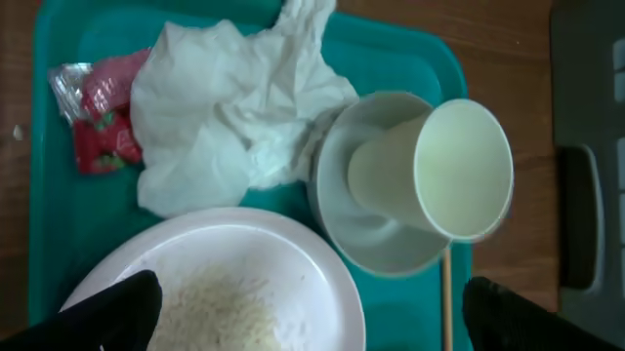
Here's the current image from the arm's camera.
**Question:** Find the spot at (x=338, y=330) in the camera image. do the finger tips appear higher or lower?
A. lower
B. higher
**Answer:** B

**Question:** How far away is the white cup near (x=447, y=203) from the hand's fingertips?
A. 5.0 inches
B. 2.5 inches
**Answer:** A

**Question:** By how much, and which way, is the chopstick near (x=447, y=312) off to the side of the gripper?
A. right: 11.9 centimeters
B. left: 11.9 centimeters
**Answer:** A

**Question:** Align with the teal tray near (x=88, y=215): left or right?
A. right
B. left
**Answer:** B

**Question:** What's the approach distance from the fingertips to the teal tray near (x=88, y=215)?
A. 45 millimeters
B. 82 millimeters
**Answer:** B

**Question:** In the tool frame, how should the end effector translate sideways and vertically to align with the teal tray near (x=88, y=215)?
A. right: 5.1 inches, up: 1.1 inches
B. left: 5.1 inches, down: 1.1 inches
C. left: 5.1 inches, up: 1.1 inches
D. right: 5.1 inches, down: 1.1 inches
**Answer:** B

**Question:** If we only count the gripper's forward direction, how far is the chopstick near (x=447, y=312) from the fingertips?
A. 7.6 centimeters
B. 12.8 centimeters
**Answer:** B

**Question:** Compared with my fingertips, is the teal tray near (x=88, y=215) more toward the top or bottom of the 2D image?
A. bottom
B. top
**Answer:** B

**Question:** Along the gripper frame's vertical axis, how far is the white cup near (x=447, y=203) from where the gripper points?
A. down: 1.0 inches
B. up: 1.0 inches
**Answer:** A

